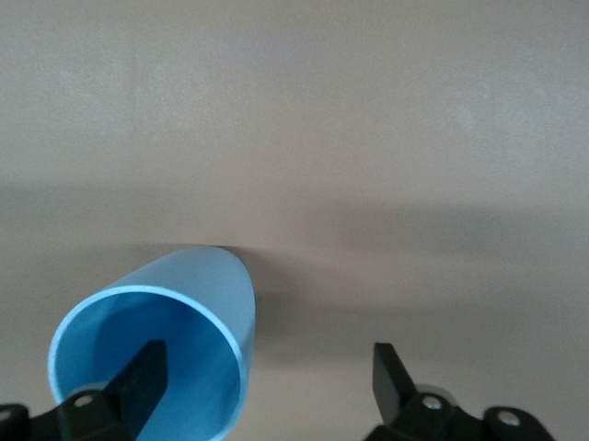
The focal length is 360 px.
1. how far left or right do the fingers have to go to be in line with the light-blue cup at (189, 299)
30 millimeters left
